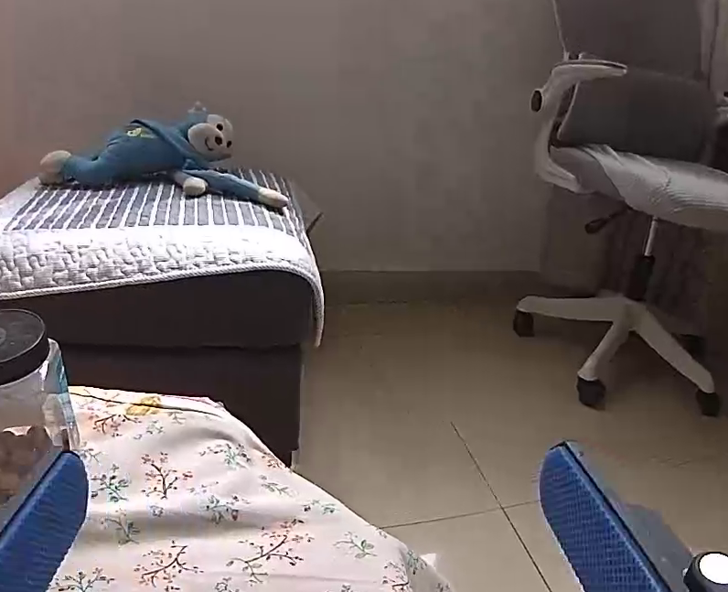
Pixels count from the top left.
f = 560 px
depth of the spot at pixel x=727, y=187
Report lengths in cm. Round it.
103 centimetres

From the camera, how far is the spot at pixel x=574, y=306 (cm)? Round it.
136 centimetres

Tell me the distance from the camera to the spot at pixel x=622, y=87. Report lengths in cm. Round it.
116 centimetres

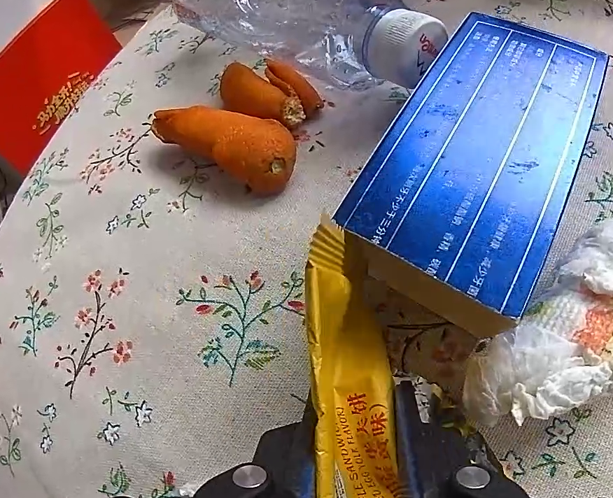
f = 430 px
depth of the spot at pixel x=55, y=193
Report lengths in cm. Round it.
23 centimetres

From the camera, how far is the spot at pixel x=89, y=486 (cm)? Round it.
14 centimetres

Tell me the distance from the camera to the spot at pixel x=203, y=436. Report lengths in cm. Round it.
14 centimetres

